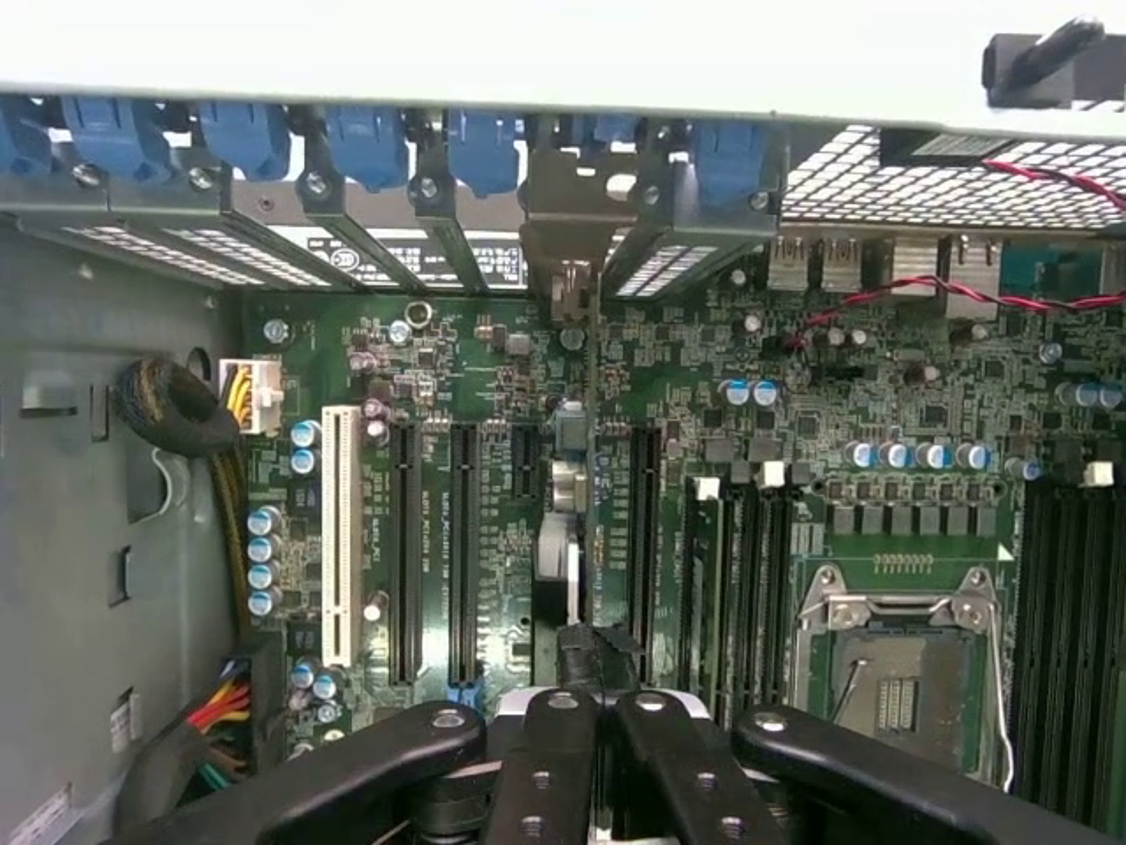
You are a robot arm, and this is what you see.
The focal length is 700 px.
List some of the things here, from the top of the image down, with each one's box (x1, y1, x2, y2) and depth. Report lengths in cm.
blue plastic clip: [62, 97, 174, 183], 11.1 cm
blue plastic clip: [199, 100, 290, 181], 11.2 cm
blue plastic clip: [325, 106, 408, 192], 11.3 cm
blue plastic clip: [447, 109, 519, 197], 11.5 cm
blue plastic clip: [690, 120, 767, 208], 11.6 cm
green motherboard: [245, 276, 1126, 785], 24.4 cm
black cable bundle: [116, 357, 239, 458], 17.2 cm
white power connector: [218, 359, 285, 437], 21.6 cm
white PCI slot: [320, 405, 362, 667], 22.3 cm
black memory slot: [449, 424, 480, 687], 23.5 cm
black memory slot: [387, 424, 422, 685], 23.1 cm
black memory slot: [510, 424, 542, 498], 23.6 cm
black memory slot: [626, 428, 662, 683], 24.1 cm
black memory slot: [1010, 479, 1059, 801], 25.0 cm
black memory slot: [732, 486, 765, 711], 24.2 cm
black memory slot: [762, 488, 793, 704], 24.5 cm
black memory slot: [1036, 491, 1086, 812], 24.7 cm
blue plastic clip: [445, 678, 486, 713], 23.6 cm

